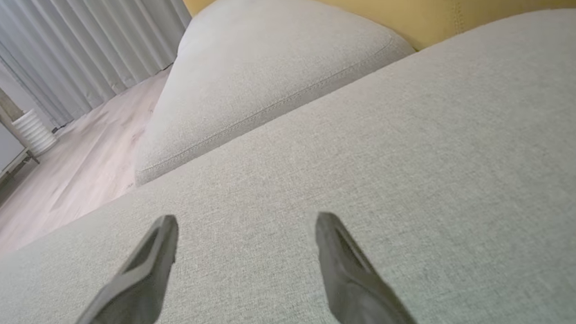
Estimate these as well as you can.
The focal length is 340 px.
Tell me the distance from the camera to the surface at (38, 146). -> around 2.88 m
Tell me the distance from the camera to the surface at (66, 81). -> around 3.46 m
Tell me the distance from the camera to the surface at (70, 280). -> around 0.30 m
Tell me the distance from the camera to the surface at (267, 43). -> around 0.77 m
